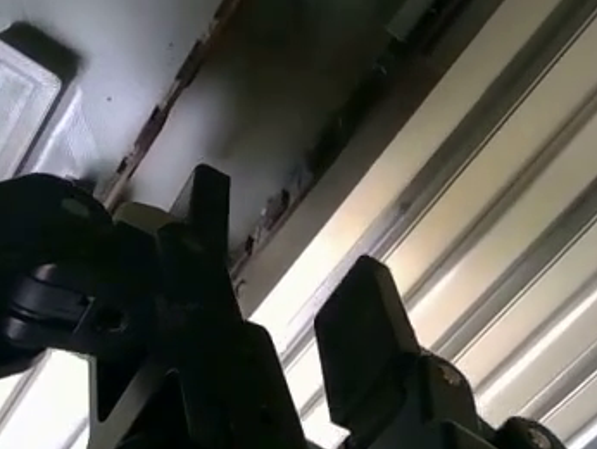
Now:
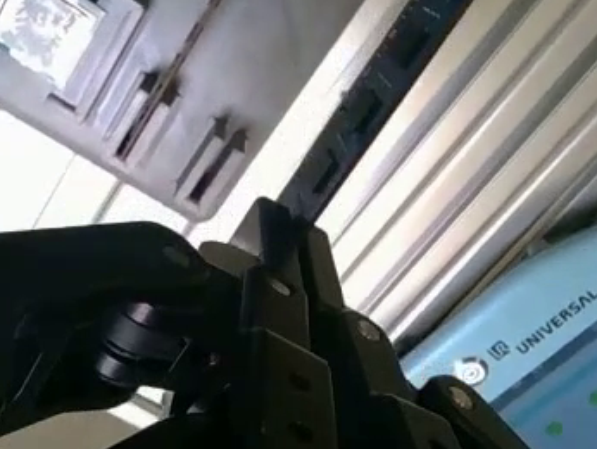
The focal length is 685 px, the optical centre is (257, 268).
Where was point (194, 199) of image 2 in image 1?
hidden
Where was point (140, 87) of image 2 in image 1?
hidden
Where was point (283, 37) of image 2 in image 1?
[310, 126]
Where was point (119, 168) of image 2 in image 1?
hidden
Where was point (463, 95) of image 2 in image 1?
out of view
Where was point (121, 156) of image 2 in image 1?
hidden
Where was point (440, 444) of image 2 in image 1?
on the gripper
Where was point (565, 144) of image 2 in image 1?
out of view
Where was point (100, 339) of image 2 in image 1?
on the gripper
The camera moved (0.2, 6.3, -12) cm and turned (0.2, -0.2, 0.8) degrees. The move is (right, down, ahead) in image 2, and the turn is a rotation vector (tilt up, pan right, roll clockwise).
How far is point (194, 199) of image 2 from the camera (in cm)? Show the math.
In image 1: hidden, so can't triangulate
Depth by eye: about 30.9 cm
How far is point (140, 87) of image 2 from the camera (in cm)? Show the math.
In image 1: hidden, so can't triangulate
Depth by eye: about 29.1 cm
